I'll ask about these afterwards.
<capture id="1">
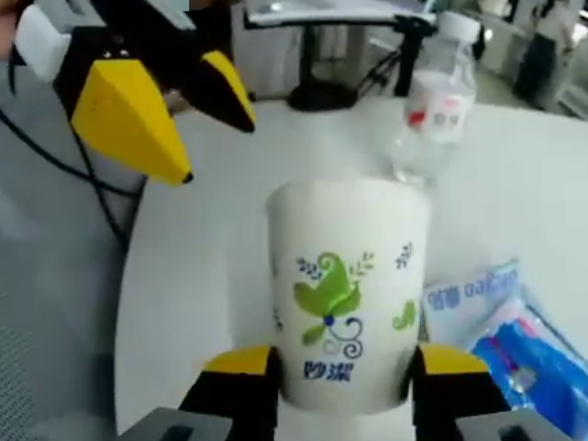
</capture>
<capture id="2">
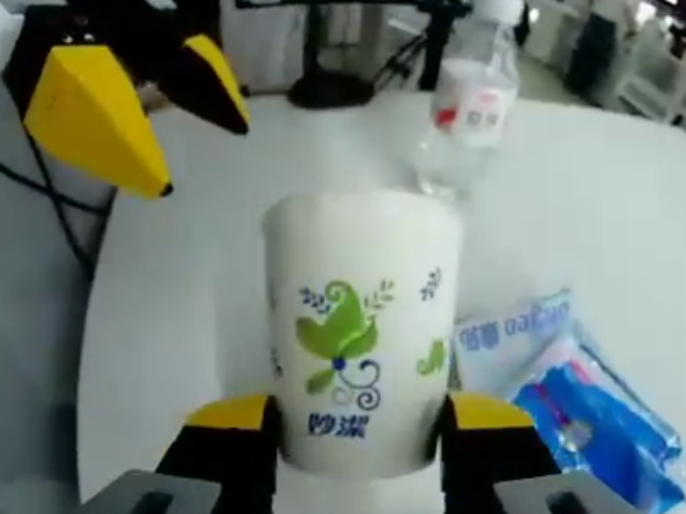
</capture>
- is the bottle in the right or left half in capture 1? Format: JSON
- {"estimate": "right"}
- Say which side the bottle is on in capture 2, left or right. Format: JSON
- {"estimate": "right"}
